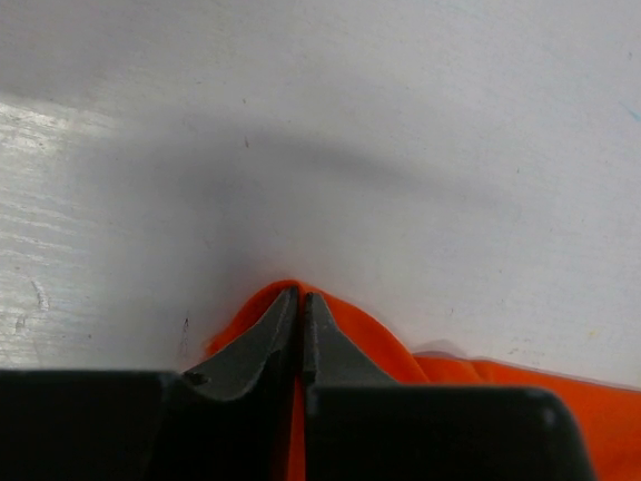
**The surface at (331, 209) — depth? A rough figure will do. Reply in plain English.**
Looks like 17 centimetres.

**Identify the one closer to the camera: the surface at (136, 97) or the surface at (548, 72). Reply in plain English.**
I'd say the surface at (136, 97).

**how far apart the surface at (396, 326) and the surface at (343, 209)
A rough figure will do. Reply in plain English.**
I'd say 6 centimetres.

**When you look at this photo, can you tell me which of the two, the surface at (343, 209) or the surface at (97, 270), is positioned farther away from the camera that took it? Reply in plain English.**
The surface at (343, 209), I'd say.

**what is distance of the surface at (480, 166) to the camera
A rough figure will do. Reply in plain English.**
It's about 19 centimetres away.

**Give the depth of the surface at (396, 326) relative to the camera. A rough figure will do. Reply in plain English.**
Roughly 19 centimetres from the viewpoint.

